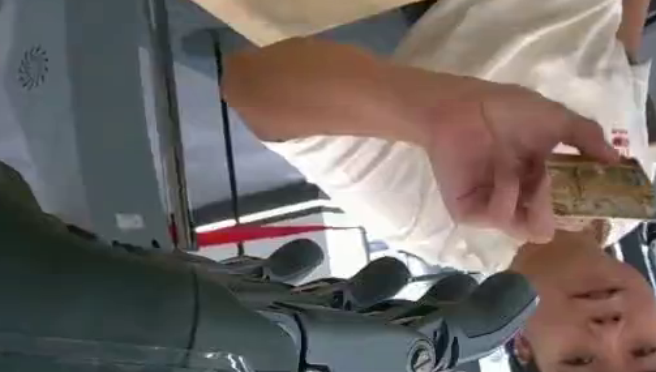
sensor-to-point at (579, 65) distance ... 713mm.
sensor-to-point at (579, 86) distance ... 712mm.
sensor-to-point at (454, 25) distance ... 712mm.
